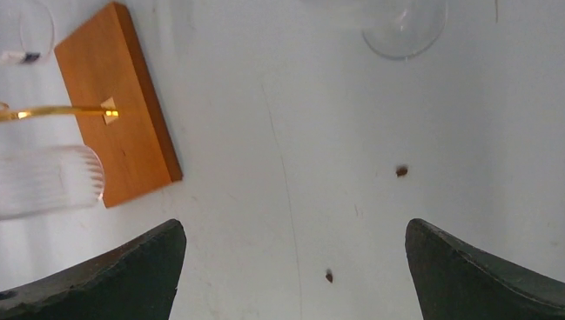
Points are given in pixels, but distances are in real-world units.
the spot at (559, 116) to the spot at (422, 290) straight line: 219 millimeters
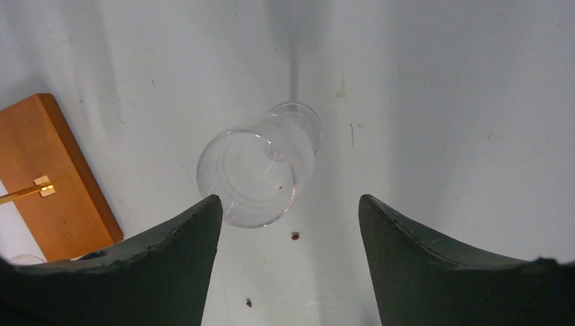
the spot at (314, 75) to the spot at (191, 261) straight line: 255 millimeters
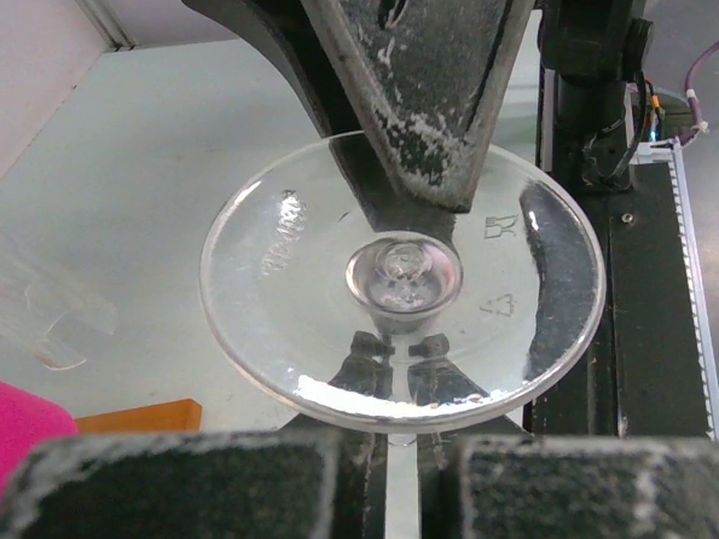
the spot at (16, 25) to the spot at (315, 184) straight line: 918 millimeters
